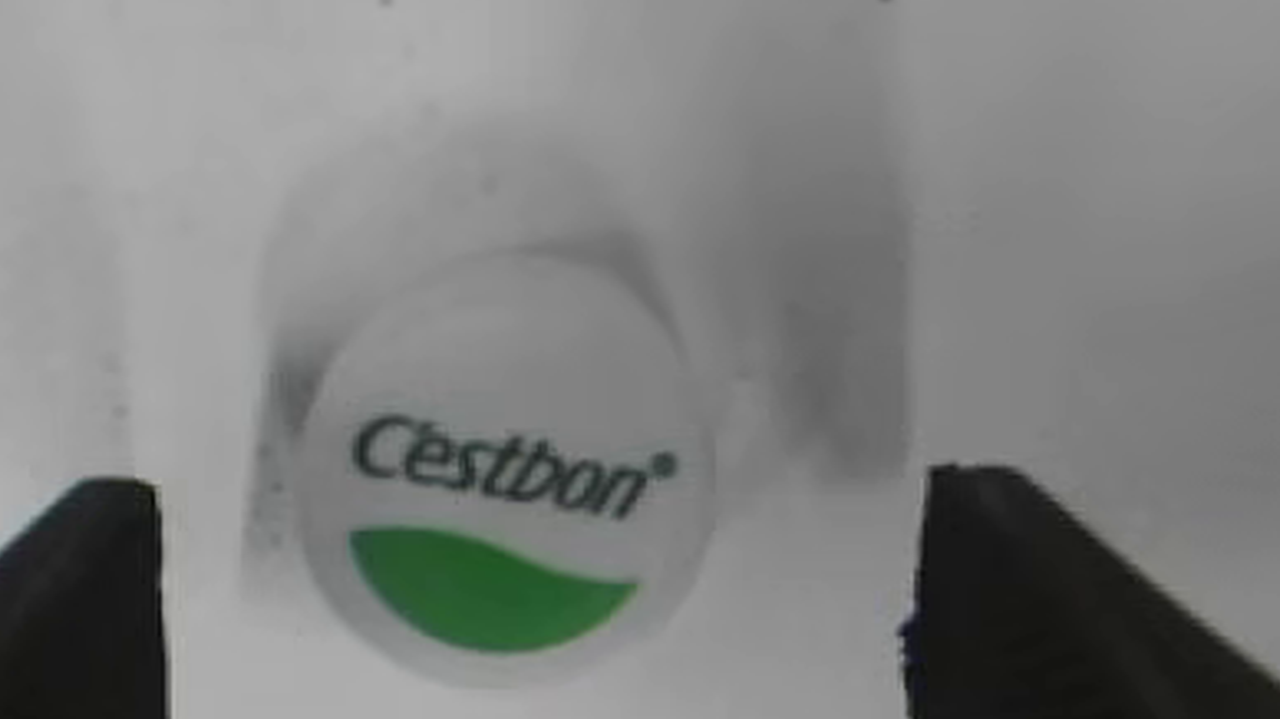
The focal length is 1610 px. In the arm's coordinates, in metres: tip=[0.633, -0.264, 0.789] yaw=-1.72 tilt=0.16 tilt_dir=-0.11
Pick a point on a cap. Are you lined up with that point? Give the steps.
Cap: pixel (499, 469)
Where the gripper would land: (550, 598)
Gap right in the image ~ -0.003 m
Gap up in the image ~ 0.014 m
Image right, in the arm's axes = (cos(yaw), sin(yaw)) = (cos(-1.72), sin(-1.72)) = (-0.149, -0.989)
Image up, in the arm's axes = (-sin(yaw), cos(yaw)) = (0.989, -0.149)
Move = gap right * image right + gap up * image up = -0.003 * (-0.149, -0.989) + 0.014 * (0.989, -0.149) = (0.014, 0.001) m
New position = tip + move = (0.633, -0.264) + (0.014, 0.001) = (0.647, -0.263) m
Length of the move = sqrt(0.014**2 + 0.001**2) = 0.014 m
Lined up (within 0.02 m)? 0.014 < 0.02, so yes
